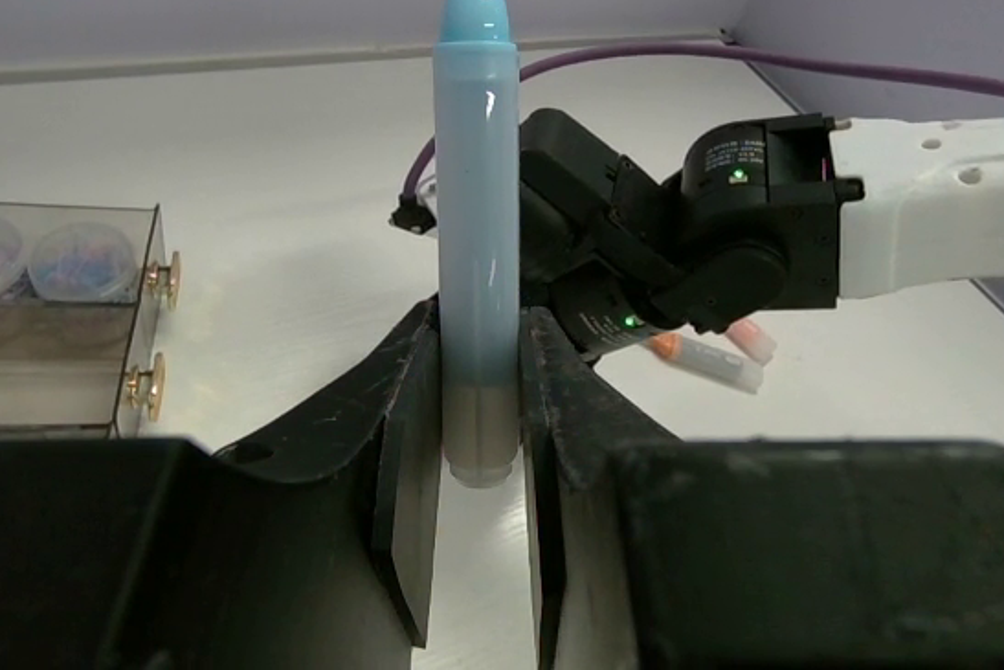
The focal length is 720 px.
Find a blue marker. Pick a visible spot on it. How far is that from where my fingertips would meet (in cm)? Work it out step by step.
Where the fingertips would meet: at (483, 318), depth ≈ 14.9 cm
Blue marker: at (476, 55), depth ≈ 11.3 cm
Ahead = object depth - fingertip depth = 11.3 - 14.9 = -3.6 cm
Right of the fingertips ≈ 0.0 cm
Down from the fingertips ≈ -4.5 cm
Total distance = √(ahead² + right² + down²) = √((-3.6)² + 0.0² + (-4.5)²) = 5.8 cm
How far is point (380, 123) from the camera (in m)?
0.679
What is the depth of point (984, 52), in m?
0.767
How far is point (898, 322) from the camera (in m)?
0.687
